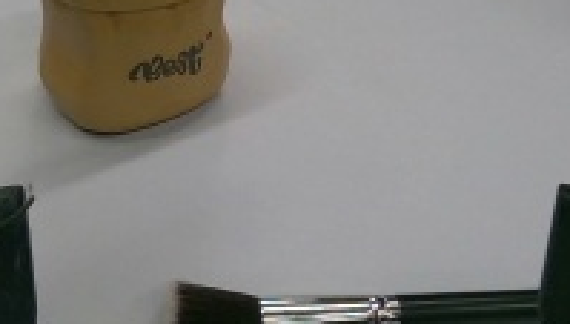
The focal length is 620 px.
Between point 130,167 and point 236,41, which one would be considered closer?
point 130,167

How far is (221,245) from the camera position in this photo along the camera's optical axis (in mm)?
229

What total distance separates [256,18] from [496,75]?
0.130 m

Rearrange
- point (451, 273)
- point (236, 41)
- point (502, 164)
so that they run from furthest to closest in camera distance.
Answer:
point (236, 41), point (502, 164), point (451, 273)

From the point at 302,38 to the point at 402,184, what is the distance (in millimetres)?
113

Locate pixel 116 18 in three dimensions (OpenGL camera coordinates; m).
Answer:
(-0.063, 0.053, -0.229)

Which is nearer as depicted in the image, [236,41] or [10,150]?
[10,150]

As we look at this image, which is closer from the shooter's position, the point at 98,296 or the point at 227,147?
the point at 98,296

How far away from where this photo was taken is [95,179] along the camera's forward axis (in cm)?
24.7

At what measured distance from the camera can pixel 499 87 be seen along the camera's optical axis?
322 mm

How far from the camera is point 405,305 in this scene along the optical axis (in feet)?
0.679

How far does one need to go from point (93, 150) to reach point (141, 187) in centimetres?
3.2

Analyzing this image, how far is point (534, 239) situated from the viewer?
0.249 metres

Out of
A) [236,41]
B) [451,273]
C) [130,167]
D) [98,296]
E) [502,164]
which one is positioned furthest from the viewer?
[236,41]

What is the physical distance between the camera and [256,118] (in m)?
0.285

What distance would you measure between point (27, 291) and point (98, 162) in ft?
0.565

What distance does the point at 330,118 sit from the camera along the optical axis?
0.952ft

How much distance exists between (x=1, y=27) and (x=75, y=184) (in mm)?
130

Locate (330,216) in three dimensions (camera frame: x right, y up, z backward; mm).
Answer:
(17, -21, -246)

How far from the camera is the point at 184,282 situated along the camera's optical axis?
0.197 meters

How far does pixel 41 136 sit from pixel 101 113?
0.107 feet

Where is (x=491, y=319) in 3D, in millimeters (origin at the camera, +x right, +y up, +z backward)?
(68, -52, -211)

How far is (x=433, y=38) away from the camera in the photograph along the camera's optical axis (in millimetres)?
350
